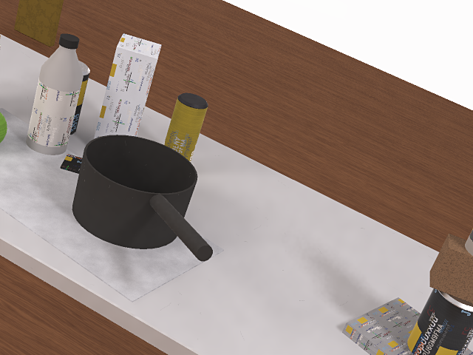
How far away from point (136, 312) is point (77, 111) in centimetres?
47.2

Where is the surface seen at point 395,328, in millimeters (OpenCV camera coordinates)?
(226, 215, 1166)

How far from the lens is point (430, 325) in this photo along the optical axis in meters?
1.088

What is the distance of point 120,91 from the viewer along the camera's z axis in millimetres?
1351

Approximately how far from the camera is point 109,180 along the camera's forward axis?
112.8 centimetres

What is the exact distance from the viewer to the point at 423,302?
128.6 centimetres

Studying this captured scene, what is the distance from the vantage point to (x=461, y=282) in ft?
3.471

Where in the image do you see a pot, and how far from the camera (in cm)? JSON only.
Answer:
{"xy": [134, 208], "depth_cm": 113.8}

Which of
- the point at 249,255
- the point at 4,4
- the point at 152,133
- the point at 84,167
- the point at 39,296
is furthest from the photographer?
the point at 4,4

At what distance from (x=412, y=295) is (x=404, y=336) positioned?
0.493ft

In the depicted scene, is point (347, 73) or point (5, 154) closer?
point (5, 154)

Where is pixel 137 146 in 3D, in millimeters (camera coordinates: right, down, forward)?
(-153, -49, 1276)

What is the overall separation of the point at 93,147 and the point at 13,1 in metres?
3.655

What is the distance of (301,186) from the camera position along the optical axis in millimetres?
1521

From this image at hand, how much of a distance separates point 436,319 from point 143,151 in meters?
0.508

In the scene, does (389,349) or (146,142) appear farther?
(146,142)

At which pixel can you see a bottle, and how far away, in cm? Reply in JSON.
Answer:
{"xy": [56, 99], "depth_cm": 129.1}

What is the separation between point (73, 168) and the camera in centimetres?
132.1

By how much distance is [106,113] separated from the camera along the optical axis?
4.491ft
